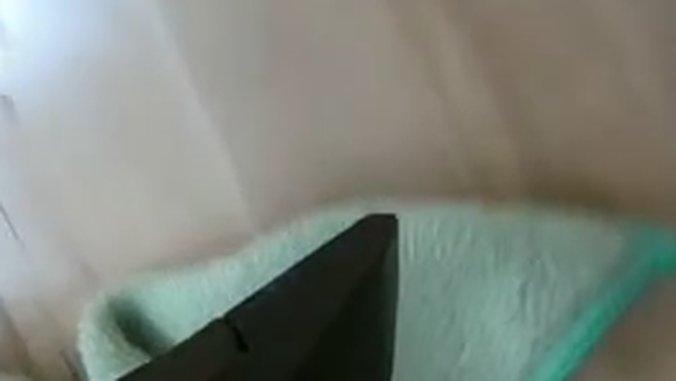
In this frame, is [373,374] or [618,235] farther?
[618,235]

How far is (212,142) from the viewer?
0.176 metres

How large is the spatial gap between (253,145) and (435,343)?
2.09 inches

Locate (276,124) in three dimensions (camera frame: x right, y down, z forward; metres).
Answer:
(-0.011, -0.013, 0.167)

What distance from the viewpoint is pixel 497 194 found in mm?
149

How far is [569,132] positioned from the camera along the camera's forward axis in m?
0.137

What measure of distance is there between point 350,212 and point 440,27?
0.042 m

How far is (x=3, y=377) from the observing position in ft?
0.763

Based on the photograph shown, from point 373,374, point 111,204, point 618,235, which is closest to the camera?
point 373,374

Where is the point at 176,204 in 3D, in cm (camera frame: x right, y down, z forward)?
(-3.3, 0.3, 18.8)

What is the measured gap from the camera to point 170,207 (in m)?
0.189

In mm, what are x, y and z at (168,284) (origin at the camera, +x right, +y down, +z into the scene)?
(-35, 20, 192)

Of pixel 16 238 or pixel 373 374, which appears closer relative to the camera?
pixel 373 374

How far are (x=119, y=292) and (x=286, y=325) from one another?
132mm

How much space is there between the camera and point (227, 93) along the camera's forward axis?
17.0cm

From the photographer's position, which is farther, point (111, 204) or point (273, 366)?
point (111, 204)

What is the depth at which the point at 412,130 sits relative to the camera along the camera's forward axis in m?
0.152

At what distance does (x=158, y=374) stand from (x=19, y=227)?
0.158m

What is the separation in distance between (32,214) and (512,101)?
0.124m

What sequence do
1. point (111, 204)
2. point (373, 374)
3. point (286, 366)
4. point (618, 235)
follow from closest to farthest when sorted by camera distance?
point (286, 366) < point (373, 374) < point (618, 235) < point (111, 204)

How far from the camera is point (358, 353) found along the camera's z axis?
8.4 cm

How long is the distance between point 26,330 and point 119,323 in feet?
0.145

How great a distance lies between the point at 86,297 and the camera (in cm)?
21.3
